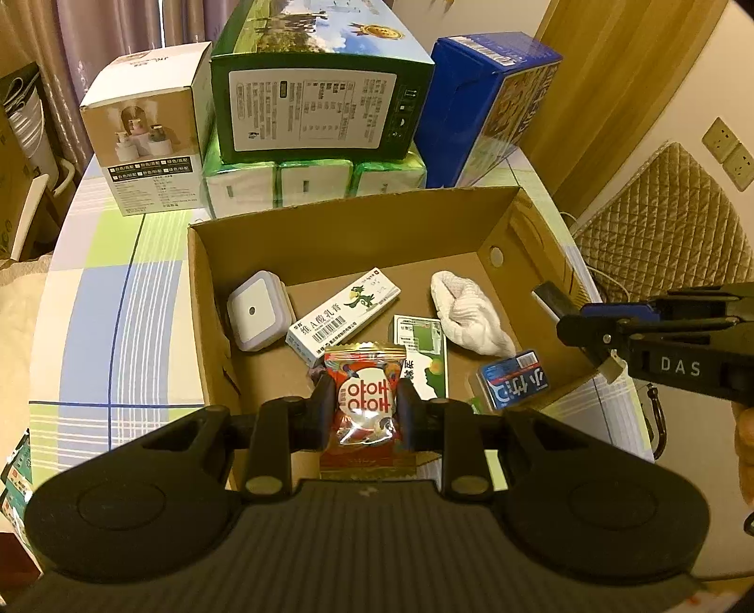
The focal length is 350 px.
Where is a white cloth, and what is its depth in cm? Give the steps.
Pixel: (467, 316)
Opposite edges: (442, 270), (488, 355)
Size in pixels = sqrt((488 - 442)^2 + (355 - 270)^2) = 97 px
Real size: about 10.1 cm
Distance from the camera = focal length * real size / size in pixels = 350 * 10.1 / 97 = 36.4 cm
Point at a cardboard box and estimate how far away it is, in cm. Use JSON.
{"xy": [147, 111], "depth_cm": 26.6}
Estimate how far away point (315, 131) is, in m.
0.318
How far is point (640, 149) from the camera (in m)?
0.692
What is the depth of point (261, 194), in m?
0.369
